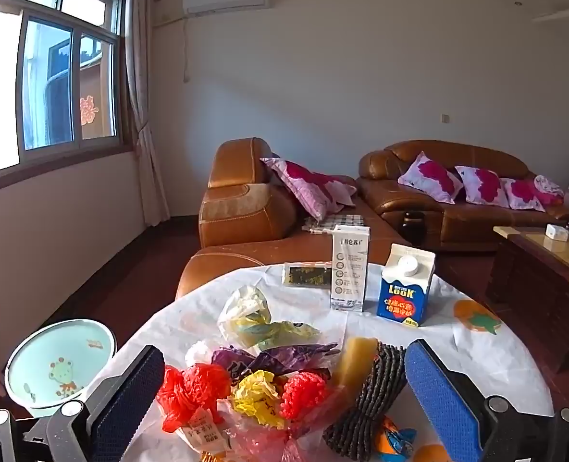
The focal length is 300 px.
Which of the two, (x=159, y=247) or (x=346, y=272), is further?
(x=159, y=247)

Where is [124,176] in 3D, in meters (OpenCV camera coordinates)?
(-1.323, -0.488, 2.199)

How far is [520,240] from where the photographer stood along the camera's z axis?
1208mm

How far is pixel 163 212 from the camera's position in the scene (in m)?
2.682

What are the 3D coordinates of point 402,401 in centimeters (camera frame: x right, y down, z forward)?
(13.5, 18.7, 27.4)

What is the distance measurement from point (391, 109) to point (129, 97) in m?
2.418

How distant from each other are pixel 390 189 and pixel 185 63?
218.7 cm

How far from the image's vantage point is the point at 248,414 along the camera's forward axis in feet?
0.703

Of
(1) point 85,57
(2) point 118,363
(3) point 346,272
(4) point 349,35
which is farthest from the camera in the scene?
(4) point 349,35

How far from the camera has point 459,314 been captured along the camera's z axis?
1.322 ft

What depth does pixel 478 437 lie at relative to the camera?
4.9 centimetres

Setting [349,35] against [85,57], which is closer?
[85,57]

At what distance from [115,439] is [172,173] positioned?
293.2 centimetres

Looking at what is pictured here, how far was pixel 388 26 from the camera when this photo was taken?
233.5 cm

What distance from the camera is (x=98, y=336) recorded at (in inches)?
17.12

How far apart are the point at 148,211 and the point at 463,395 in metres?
2.813

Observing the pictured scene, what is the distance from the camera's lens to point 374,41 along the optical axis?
2.399 meters

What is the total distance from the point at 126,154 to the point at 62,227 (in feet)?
3.319

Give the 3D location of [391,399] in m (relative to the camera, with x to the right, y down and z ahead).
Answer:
(0.103, 0.158, 0.237)

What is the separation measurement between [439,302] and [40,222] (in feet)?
5.890

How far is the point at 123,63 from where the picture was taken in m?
2.020

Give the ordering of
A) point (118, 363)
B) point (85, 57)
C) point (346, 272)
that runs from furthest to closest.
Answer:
point (85, 57), point (346, 272), point (118, 363)

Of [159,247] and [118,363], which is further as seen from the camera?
[159,247]
